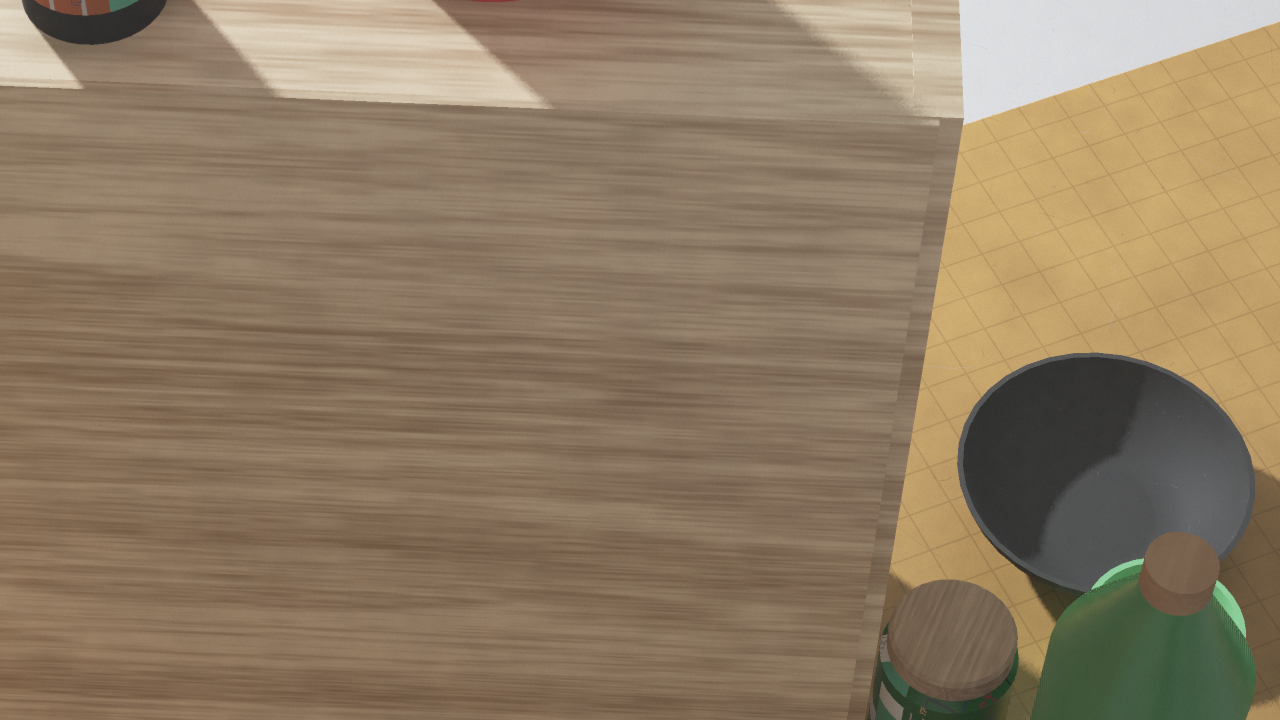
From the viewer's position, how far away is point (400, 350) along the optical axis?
3.917 feet

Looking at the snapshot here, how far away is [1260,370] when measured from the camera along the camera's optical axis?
1.701 metres

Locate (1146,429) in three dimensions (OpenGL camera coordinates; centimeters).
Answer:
(27.0, -3.7, -165.6)

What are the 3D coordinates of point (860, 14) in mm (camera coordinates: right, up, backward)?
(79, 124, -1113)

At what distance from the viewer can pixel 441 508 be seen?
4.193ft

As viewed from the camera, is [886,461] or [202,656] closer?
[886,461]

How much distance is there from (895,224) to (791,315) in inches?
2.57

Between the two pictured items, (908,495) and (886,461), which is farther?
(908,495)

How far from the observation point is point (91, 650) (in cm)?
137.5

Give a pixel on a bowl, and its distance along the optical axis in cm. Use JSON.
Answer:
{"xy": [1100, 466], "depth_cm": 165.3}

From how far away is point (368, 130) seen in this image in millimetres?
1093

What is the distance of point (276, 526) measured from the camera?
4.240ft

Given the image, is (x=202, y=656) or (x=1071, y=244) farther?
(x=1071, y=244)

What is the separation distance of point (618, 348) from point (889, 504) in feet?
0.498

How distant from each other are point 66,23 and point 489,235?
0.558 feet

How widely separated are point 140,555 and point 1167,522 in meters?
0.583

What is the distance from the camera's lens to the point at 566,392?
1212 mm

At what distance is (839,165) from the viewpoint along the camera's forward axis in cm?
110.0
